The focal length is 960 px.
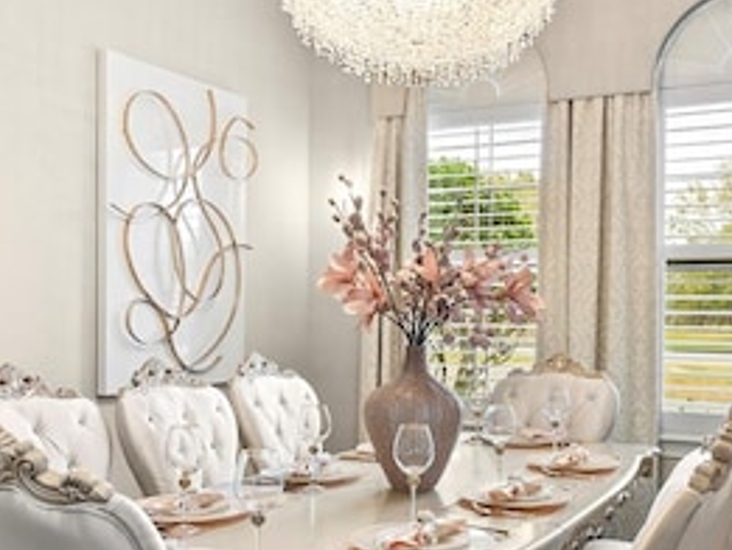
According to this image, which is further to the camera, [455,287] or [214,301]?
[214,301]

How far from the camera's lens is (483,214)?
4933 mm

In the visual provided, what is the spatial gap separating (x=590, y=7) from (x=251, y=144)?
1.79 m

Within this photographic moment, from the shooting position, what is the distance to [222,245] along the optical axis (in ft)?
15.3

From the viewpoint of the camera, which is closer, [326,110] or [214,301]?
[214,301]

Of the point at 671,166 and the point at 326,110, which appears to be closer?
the point at 671,166

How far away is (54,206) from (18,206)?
175 millimetres

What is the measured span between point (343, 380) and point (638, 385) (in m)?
1.63

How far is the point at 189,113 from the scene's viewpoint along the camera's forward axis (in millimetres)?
4500

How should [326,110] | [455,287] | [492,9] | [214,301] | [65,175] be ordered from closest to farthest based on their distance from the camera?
[455,287] < [492,9] < [65,175] < [214,301] < [326,110]

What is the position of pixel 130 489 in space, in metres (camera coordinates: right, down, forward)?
(-0.97, 0.89, 3.99)

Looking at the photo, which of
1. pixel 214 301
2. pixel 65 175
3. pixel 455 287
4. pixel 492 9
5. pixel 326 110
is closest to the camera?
pixel 455 287

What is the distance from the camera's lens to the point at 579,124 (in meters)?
4.65

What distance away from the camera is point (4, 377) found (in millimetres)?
2951

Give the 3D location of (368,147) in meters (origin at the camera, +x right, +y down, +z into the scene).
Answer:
(0.02, -0.69, 5.33)

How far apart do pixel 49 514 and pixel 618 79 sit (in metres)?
3.81

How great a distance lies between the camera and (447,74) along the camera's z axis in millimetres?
3640

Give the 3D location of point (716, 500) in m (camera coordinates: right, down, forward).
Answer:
(0.60, 0.39, 1.62)

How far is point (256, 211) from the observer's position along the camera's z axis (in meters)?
4.97

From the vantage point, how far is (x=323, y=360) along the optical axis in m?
5.34

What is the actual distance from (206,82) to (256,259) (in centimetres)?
91

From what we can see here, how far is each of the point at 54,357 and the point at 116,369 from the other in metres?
0.29

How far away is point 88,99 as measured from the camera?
13.1ft
